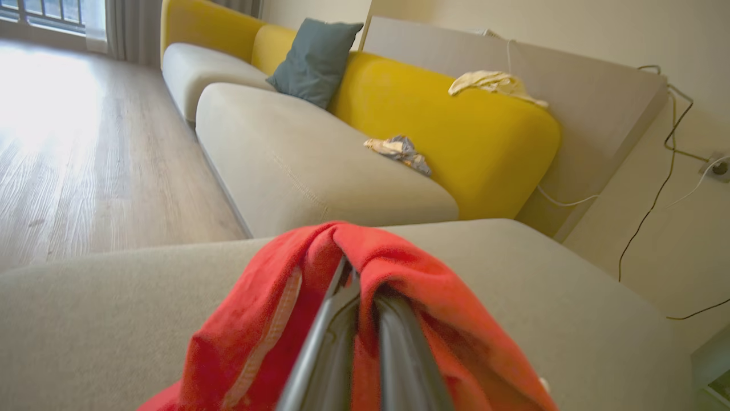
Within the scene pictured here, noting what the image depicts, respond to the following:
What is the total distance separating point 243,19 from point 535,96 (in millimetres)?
2125

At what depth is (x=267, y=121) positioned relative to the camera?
0.884 m

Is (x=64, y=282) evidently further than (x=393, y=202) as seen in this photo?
No

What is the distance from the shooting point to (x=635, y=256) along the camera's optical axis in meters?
0.980

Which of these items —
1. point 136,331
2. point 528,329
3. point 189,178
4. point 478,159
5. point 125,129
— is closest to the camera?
point 136,331

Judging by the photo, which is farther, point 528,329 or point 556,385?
point 528,329

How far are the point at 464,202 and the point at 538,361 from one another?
0.603 metres

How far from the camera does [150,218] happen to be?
854 mm

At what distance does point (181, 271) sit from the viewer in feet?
0.981

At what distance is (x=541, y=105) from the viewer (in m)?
0.943

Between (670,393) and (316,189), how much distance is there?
2.118 feet

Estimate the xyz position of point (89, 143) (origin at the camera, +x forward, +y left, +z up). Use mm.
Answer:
(1101, 1101, 249)

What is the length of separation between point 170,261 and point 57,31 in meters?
3.236

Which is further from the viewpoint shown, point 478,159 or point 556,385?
point 478,159

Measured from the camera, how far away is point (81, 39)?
2.235 m

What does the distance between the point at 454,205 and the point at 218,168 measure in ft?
2.662

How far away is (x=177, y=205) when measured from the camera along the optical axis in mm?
946

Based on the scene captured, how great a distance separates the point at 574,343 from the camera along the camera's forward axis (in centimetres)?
38.7

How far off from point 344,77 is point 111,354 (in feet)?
4.433

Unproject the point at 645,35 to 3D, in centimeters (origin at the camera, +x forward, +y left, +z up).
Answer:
(96.7, -100.8, 61.1)

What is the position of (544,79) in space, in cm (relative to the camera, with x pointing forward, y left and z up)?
(98.6, -63.4, 44.4)

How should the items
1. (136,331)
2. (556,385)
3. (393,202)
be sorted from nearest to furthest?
(136,331) < (556,385) < (393,202)

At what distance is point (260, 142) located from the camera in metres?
0.772
